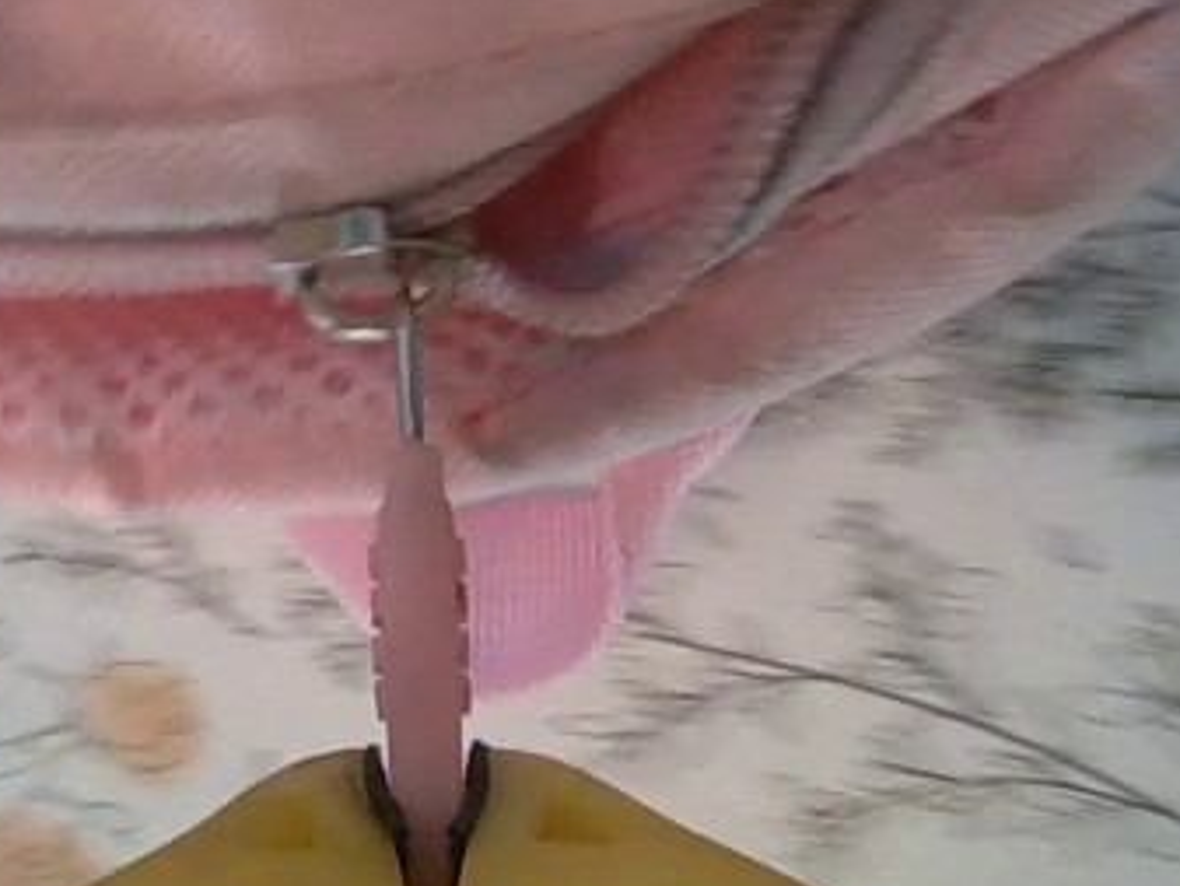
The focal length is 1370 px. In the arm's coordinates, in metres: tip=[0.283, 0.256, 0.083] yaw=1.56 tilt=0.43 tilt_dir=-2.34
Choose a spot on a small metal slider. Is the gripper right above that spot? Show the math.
Small metal slider: at (344, 257)
Spot straight below the gripper: (574, 583)
Offset right in the image ≈ -0.006 m
Offset up in the image ≈ 0.039 m
Image right, in the arm's axes = (cos(yaw), sin(yaw)) = (cos(1.56), sin(1.56)) = (0.011, 1.000)
Image up, in the arm's axes = (-sin(yaw), cos(yaw)) = (-1.000, 0.011)
Move = offset right × image right + offset up × image up = -0.006 × (0.011, 1.000) + 0.039 × (-1.000, 0.011) = (-0.039, -0.006) m
Goal = tip + move = (0.283, 0.256) + (-0.039, -0.006) = (0.244, 0.250) m
Length of the move = √((-0.039)² + (-0.006)²) = 0.039 m
Lined up (within 0.02 m)? 0.039 ≥ 0.02, so no
